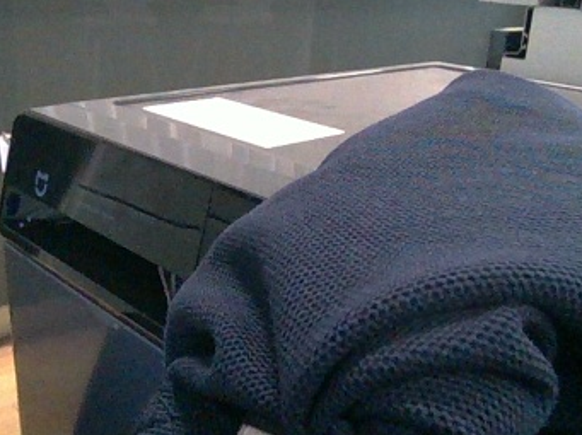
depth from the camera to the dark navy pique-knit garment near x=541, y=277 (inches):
2.9
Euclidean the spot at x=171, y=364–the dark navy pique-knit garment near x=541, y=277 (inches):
2.1
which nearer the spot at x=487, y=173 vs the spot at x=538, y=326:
spot at x=538, y=326
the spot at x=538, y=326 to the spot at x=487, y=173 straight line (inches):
1.3
